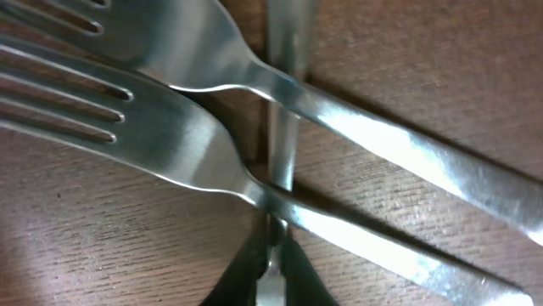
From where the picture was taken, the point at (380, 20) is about 7.2 cm away.
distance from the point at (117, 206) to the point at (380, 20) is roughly 9.6 cm
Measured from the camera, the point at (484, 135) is 8.3 cm away.
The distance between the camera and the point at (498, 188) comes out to 8.9 cm.
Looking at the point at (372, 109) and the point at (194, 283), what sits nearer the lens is the point at (372, 109).
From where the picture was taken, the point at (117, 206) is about 9.0 cm away.
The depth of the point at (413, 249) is 9.7 cm.
